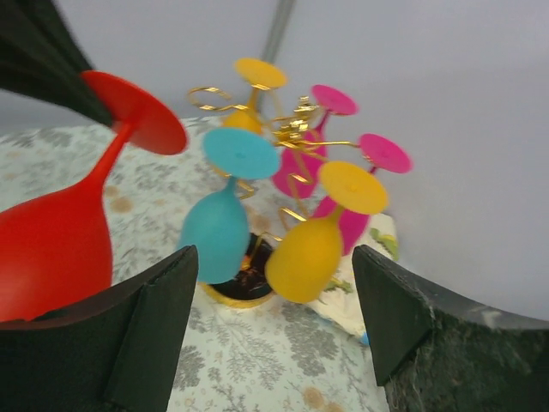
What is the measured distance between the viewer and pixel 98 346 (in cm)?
6.8

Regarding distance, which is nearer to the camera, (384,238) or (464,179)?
(464,179)

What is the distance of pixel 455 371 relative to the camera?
65 mm

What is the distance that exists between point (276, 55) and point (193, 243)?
2.384ft

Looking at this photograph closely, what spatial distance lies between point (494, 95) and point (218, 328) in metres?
0.579

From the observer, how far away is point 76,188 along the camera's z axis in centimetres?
18.3

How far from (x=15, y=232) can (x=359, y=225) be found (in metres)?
0.394

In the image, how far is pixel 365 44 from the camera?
0.703 metres

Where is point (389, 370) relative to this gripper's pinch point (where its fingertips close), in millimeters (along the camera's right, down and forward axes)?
(35, 31, -47)

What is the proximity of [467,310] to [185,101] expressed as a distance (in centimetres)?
91.4

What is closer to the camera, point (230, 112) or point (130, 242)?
point (130, 242)

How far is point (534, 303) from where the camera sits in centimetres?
57.3

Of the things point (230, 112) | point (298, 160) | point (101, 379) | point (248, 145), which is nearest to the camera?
point (101, 379)

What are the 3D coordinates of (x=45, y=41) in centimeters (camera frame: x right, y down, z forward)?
(-12.1, -8.8, 17.3)

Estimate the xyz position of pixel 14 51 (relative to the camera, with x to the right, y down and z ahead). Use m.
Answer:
(-0.131, -0.079, 0.165)

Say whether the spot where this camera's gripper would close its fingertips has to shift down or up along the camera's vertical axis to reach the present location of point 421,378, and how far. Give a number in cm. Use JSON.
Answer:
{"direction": "down", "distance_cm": 2.2}

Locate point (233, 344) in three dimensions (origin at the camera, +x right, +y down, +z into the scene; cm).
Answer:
(-6.5, 20.2, 50.1)

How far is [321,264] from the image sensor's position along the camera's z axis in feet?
1.235

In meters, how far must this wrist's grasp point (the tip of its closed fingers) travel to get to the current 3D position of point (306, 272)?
0.241

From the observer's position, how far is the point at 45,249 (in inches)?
5.69

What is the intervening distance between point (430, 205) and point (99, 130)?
0.712 m

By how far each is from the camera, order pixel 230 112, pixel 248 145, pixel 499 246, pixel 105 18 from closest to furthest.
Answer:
pixel 248 145 → pixel 499 246 → pixel 105 18 → pixel 230 112

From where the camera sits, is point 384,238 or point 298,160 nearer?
point 298,160

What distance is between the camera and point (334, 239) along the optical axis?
14.72 inches

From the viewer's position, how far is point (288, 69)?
89.5 cm

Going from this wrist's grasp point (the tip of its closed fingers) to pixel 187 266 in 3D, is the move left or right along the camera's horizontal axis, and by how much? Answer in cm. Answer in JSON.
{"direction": "left", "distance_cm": 3.5}

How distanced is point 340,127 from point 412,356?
0.768 meters
